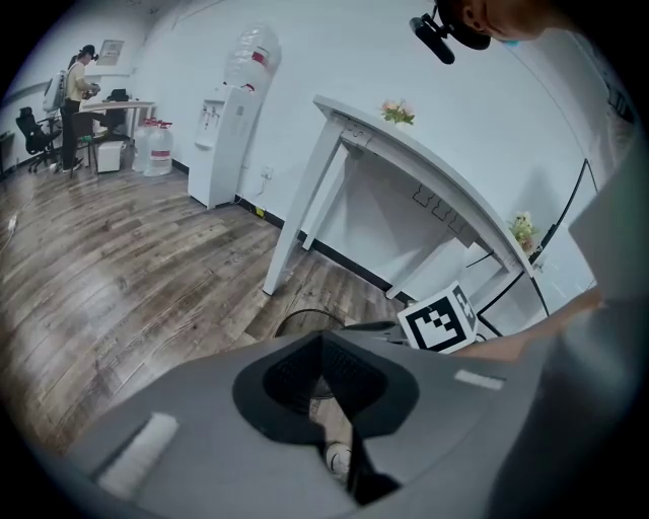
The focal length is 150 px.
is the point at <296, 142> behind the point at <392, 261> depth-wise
No.
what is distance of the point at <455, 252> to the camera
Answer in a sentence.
From the look of it, the point at <455, 252> is 86.8cm from the camera.
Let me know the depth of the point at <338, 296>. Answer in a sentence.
From the viewpoint of this photo, the point at <338, 296> is 90.2cm away.
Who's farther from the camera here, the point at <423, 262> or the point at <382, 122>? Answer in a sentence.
Checking the point at <423, 262> against the point at <382, 122>, the farther from the camera turns out to be the point at <423, 262>.
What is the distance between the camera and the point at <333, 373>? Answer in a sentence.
From where the picture was taken, the point at <333, 373> is about 8.6cm away.
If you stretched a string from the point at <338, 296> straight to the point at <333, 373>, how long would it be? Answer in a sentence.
The direct distance between the point at <338, 296> and the point at <333, 373> works out to 83.7cm.
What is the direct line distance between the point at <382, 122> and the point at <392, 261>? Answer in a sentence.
The direct distance between the point at <382, 122> and the point at <392, 261> works out to 92.2cm.
